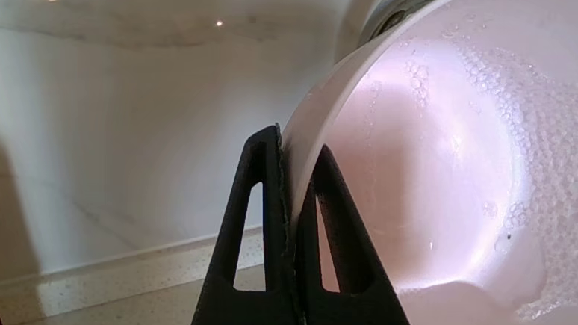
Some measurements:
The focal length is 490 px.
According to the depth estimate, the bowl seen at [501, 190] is 175 millimeters from the camera.
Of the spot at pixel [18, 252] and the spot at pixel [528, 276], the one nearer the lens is the spot at pixel [528, 276].
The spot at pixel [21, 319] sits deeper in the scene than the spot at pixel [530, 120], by 234 millimeters.
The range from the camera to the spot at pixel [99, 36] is 334 millimeters.
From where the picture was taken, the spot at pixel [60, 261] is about 394 millimeters away.
